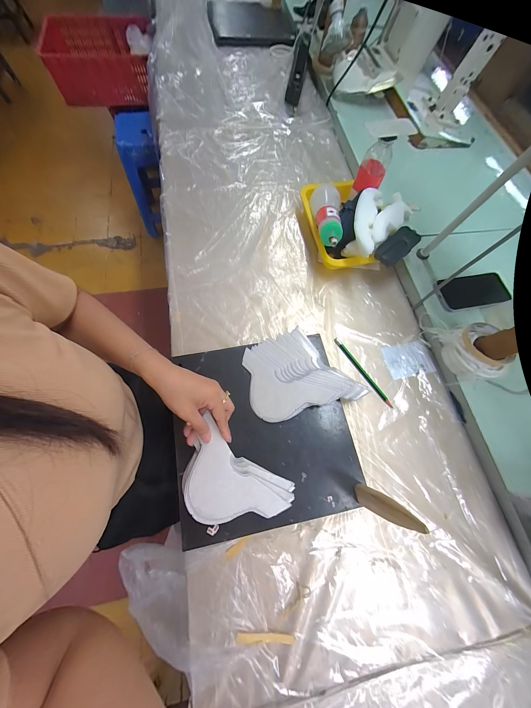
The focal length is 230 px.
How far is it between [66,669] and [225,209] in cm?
75.9

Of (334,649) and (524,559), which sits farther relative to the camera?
(524,559)

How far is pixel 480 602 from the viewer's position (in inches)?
13.30

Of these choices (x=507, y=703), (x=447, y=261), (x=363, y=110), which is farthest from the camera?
(x=363, y=110)

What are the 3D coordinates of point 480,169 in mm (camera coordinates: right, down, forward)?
(683, -587, 719)

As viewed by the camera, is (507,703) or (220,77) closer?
(507,703)

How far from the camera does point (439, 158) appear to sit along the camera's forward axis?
70.7cm

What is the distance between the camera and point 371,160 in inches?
19.78

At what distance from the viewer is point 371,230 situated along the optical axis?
0.470 m

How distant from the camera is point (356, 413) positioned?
0.429m

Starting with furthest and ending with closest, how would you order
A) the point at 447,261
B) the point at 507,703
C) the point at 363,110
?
1. the point at 363,110
2. the point at 447,261
3. the point at 507,703

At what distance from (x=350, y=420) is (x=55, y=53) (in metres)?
1.972

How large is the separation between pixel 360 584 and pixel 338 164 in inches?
37.59

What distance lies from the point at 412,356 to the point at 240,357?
1.168ft

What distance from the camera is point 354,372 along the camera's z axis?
0.457 m

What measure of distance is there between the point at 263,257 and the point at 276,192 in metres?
0.219

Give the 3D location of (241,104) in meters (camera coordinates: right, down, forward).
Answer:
(-0.079, -0.808, 0.729)

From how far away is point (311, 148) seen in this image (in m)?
0.672

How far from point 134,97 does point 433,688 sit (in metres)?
2.202

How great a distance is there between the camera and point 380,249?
501 millimetres

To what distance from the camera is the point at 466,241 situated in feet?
1.797

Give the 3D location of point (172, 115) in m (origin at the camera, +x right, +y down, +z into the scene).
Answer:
(-0.282, -0.723, 0.685)

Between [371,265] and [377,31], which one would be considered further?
[377,31]
